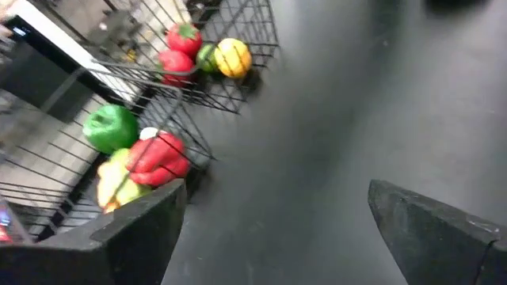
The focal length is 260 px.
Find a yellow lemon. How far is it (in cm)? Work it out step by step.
Position in the image: (233, 56)
Edges: (228, 38), (238, 77)
Apparent size = √((238 − 228)² + (77 − 38)²) = 40 px
True size ≈ 6.8 cm
Distance from the camera = focal length × true size ÷ apparent size = 260 × 6.8 ÷ 40 = 44.2 cm
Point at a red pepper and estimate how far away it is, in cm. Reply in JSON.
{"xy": [162, 165], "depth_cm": 34.0}
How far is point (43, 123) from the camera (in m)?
2.51
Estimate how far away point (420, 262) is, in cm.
7.8
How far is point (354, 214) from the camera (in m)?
0.27
